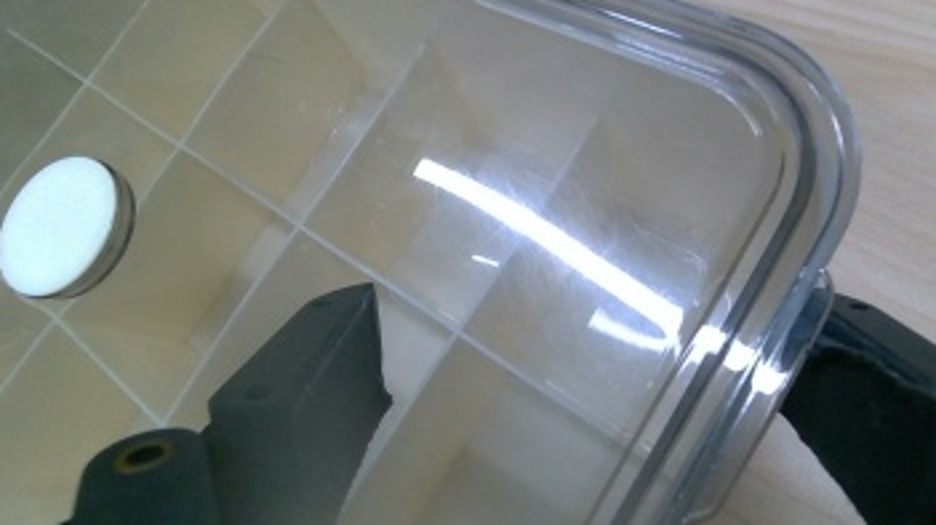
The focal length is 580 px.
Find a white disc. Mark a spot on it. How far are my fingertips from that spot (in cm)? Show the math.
Where the fingertips would meet: at (577, 327), depth ~ 11.2 cm
White disc: at (62, 227), depth ~ 13.4 cm
Ahead = object depth - fingertip depth = 13.4 - 11.2 = 2.2 cm
Right of the fingertips ~ -11.8 cm
Down from the fingertips ~ -2.1 cm
Distance = sqrt(ahead**2 + right**2 + down**2) = sqrt(2.2**2 + (-11.8)**2 + (-2.1)**2) = 12.2 cm
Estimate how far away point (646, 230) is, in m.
0.178
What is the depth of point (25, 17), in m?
0.218
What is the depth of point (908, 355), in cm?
7.3
